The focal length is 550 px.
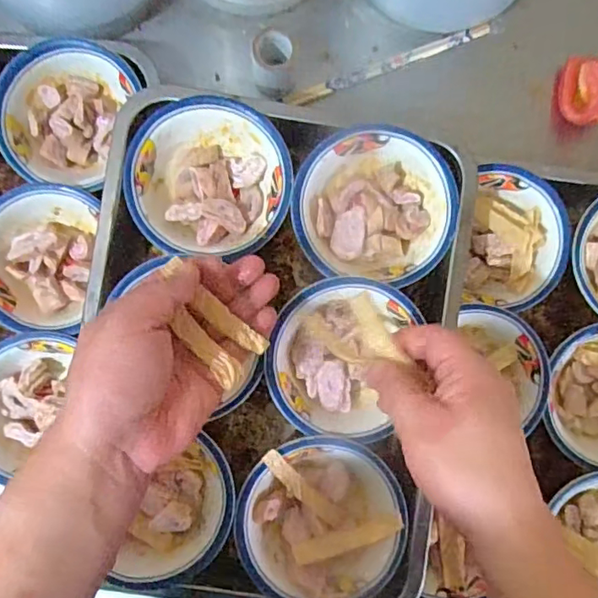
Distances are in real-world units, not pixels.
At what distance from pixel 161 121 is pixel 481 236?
0.287 m

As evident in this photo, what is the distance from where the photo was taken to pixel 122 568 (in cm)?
41.1

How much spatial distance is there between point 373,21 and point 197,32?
6.60 inches

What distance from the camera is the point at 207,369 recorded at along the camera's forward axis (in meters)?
0.348

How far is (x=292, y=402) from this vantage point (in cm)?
42.7

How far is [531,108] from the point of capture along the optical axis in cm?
52.3

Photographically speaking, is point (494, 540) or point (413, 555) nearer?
point (494, 540)

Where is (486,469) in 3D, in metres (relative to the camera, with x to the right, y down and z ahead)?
(0.099, 0.090, 0.289)

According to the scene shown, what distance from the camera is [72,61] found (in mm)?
479

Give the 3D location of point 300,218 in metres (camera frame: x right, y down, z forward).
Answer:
(0.001, -0.064, 0.431)

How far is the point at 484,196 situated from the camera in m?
0.484

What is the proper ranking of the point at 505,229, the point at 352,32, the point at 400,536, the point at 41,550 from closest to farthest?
the point at 41,550 → the point at 400,536 → the point at 505,229 → the point at 352,32

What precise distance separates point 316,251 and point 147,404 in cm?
18.4

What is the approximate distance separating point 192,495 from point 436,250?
274 millimetres

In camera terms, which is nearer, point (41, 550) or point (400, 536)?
point (41, 550)

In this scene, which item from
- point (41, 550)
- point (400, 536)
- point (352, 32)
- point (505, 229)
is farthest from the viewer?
point (352, 32)

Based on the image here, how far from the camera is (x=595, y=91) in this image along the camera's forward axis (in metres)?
0.484

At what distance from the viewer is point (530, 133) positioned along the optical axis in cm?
52.7

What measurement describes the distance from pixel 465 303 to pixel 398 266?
88 millimetres

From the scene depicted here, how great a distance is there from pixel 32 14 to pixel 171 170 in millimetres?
191

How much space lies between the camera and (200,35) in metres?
0.521

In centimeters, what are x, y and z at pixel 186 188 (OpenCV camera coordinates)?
(-9.3, -9.1, 45.0)

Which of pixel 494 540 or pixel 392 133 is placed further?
pixel 392 133
